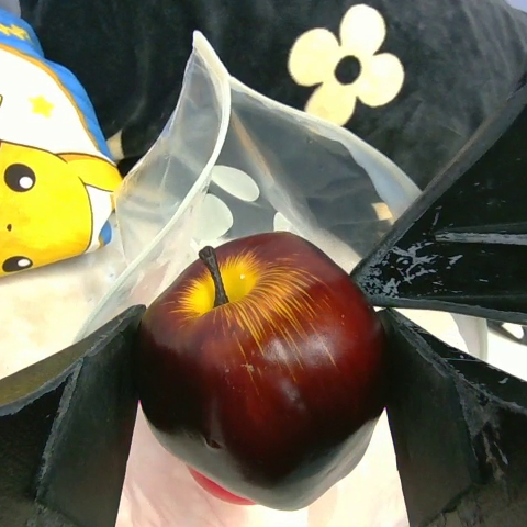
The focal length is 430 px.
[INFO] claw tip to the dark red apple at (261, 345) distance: 0.05 m
